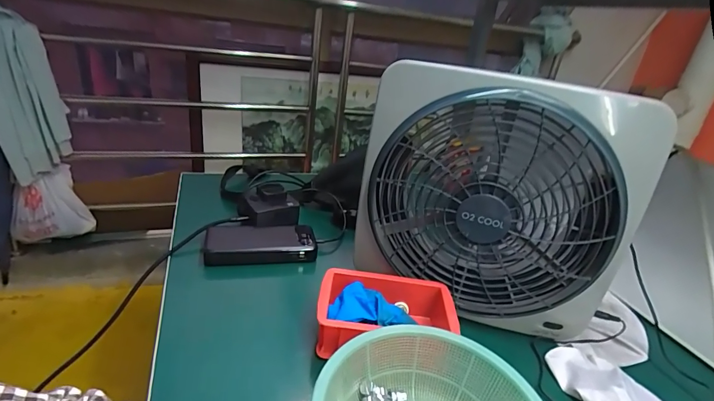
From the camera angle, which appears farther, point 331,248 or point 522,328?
point 331,248

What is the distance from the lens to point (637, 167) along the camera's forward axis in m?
0.398

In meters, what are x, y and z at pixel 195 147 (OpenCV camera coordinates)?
(-0.781, -0.258, 1.854)

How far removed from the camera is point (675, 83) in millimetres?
2017

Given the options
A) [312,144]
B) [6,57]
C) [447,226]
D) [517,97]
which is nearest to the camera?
[517,97]

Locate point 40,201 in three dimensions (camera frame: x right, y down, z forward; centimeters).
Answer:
(-116.6, 0.5, 141.7)

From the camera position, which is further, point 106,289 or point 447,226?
point 106,289

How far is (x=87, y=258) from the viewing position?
165.4cm

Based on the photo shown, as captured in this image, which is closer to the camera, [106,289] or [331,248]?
[331,248]

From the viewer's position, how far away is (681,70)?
6.550 ft

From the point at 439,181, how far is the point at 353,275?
15.4 cm

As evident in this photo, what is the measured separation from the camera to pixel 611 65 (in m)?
2.181

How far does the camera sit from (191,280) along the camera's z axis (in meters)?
0.556

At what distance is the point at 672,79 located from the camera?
200.4 cm

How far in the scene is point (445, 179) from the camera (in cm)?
42.8

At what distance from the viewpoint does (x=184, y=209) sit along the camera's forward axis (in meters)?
0.838

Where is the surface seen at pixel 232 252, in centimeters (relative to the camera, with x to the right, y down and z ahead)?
(-17.2, 7.2, 53.1)

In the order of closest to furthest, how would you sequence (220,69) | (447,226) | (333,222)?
(447,226)
(333,222)
(220,69)

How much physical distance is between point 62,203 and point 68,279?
40.2cm

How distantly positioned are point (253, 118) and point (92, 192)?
729 mm

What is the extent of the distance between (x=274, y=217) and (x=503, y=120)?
374 mm

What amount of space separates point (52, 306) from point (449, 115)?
1.934 metres

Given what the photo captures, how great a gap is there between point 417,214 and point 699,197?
35.7 centimetres
